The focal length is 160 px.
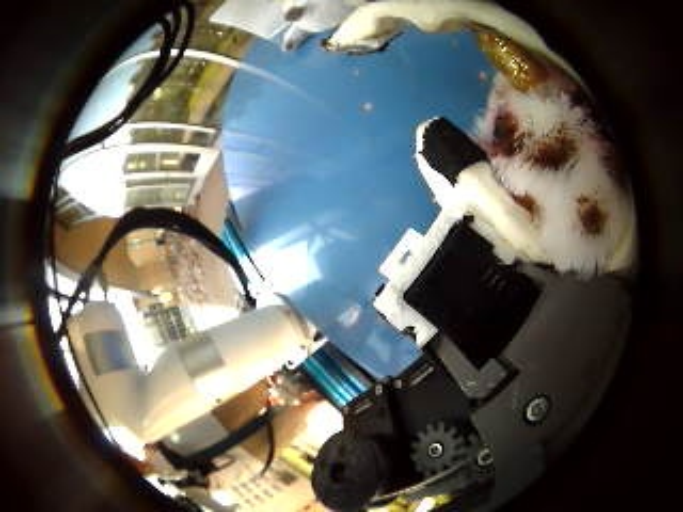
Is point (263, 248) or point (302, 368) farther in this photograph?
point (302, 368)

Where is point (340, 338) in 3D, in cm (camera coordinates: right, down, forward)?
(0.0, 8.0, 14.1)

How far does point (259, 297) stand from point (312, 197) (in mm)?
221

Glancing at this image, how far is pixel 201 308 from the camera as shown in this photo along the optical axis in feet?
12.429

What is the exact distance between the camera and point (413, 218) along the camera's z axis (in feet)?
0.302

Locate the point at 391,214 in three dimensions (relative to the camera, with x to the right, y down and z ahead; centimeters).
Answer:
(3.2, -2.4, 9.8)

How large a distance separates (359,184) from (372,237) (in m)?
0.038

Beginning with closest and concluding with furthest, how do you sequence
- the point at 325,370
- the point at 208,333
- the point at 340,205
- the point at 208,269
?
the point at 340,205 < the point at 208,333 < the point at 325,370 < the point at 208,269

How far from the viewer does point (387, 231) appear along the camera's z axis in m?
0.102

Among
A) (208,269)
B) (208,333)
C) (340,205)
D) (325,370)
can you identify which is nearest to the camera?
(340,205)

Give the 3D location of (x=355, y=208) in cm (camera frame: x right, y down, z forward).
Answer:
(1.0, -3.1, 11.1)

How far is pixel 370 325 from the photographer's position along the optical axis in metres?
0.121

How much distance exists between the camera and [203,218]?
2.614 meters

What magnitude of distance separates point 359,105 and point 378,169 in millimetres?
57

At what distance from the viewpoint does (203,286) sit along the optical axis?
10.860 feet

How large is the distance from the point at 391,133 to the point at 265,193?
13.9 centimetres

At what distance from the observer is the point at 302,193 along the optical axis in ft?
0.445

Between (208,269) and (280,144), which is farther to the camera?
(208,269)

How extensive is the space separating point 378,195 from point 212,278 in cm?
371.7

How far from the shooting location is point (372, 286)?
0.114 m

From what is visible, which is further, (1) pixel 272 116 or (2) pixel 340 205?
(1) pixel 272 116

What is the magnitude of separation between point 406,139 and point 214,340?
0.840 feet

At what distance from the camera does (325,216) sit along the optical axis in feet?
0.414
